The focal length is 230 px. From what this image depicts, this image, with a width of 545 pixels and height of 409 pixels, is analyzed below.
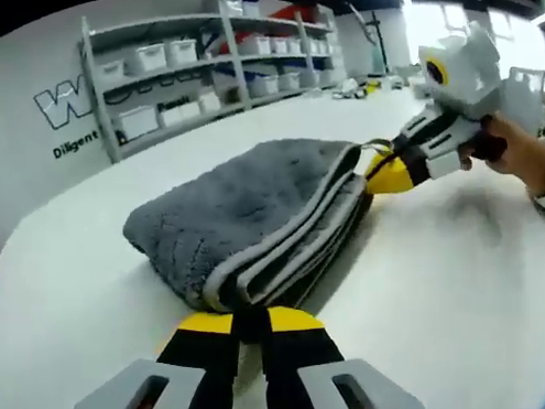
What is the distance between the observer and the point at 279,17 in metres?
3.36

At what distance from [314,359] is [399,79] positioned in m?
1.77

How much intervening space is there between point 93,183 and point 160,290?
62.2 cm

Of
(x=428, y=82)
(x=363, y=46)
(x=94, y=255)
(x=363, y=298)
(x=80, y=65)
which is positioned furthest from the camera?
(x=363, y=46)

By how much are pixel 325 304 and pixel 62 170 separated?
259.6 cm

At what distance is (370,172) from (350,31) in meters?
5.93

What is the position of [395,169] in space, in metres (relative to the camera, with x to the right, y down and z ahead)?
(0.105, -0.029, 0.178)

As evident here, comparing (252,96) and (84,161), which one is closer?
(84,161)

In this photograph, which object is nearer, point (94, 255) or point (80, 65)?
point (94, 255)

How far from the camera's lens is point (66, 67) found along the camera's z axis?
52.65 inches

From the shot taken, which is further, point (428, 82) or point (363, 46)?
point (363, 46)

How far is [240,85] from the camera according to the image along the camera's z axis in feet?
7.59

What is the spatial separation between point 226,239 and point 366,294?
0.10 metres

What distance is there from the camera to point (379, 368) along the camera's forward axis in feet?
0.31

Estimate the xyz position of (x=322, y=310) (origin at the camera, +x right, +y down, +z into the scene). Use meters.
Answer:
(0.033, 0.067, 0.137)

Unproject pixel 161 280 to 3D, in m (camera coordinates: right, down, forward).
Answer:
(-0.096, 0.067, 0.180)

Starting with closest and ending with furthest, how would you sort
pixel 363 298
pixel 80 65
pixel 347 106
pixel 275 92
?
pixel 363 298
pixel 347 106
pixel 80 65
pixel 275 92

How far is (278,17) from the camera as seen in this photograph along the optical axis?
3.35 metres

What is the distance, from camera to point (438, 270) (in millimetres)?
138

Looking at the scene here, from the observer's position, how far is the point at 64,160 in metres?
1.60

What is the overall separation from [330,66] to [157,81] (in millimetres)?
3618

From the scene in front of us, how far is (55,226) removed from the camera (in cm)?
33.5

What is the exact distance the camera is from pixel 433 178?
6.35 inches
